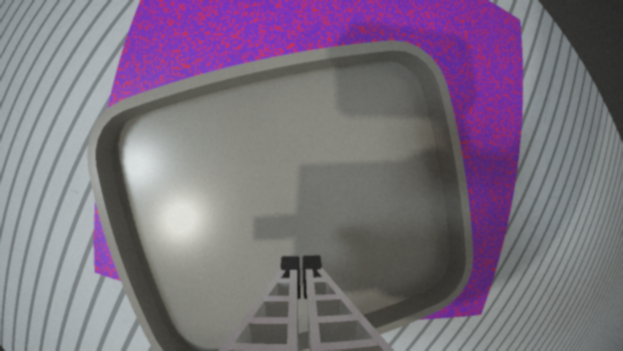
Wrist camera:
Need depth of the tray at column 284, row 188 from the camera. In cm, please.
14.8 cm.
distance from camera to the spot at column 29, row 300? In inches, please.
5.1 in.
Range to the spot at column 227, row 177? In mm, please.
144 mm.
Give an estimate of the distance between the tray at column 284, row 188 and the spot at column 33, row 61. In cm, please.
20.3 cm.
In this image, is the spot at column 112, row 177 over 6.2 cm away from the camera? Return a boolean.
True
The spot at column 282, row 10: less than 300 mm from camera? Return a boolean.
True
